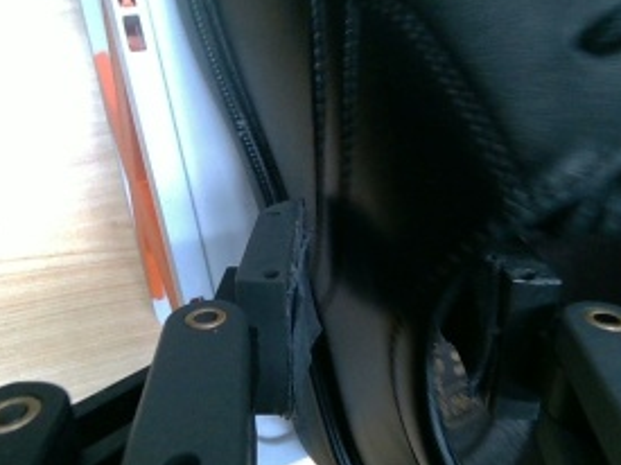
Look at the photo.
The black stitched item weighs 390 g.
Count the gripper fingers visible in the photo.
Two

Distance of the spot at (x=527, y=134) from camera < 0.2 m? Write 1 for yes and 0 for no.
1

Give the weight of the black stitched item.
390 g

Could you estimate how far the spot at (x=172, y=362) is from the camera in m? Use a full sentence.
The z-distance from the camera to the spot at (x=172, y=362) is 0.066 m.

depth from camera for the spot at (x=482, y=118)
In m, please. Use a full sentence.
The camera sees the spot at (x=482, y=118) at a depth of 0.111 m.

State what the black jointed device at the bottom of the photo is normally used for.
It is used for grasping and holding objects.

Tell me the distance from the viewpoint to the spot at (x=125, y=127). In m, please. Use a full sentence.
From the viewpoint of this photo, the spot at (x=125, y=127) is 0.277 m away.

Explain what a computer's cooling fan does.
It moves air over the components to stop them from overheating.

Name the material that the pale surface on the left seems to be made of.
Wood

